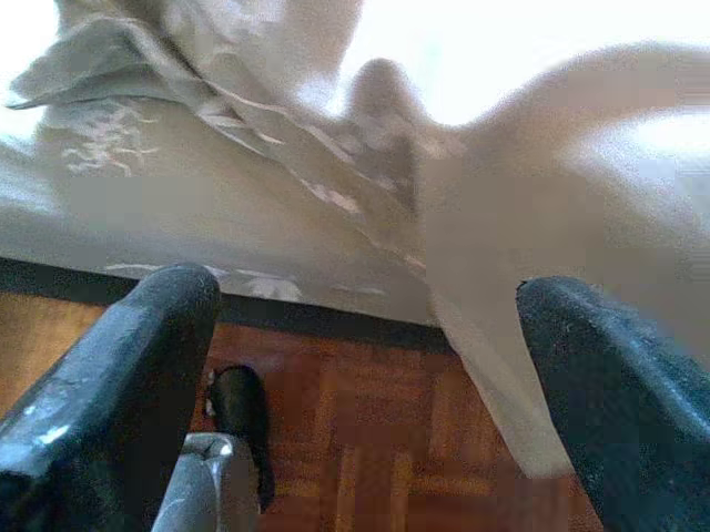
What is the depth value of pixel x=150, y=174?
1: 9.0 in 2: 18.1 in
1
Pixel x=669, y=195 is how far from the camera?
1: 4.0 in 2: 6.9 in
1
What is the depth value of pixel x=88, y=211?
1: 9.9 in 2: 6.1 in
1
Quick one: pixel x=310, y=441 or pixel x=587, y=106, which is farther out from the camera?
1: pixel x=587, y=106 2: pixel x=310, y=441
2
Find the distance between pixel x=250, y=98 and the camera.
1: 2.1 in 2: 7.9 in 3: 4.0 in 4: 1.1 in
2
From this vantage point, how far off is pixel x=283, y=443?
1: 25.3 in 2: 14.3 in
1
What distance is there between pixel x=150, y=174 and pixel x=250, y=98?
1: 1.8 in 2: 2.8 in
2
